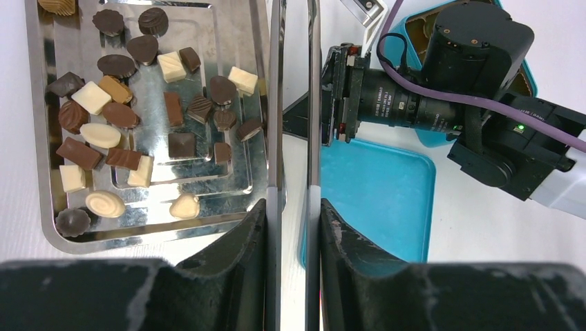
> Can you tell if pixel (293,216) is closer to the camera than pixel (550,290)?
nope
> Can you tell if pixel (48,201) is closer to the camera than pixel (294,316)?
yep
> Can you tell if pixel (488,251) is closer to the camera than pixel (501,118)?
nope
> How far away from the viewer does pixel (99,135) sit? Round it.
0.31 m
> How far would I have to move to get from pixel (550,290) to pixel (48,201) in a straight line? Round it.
0.39 m
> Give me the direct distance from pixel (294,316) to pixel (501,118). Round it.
0.32 m
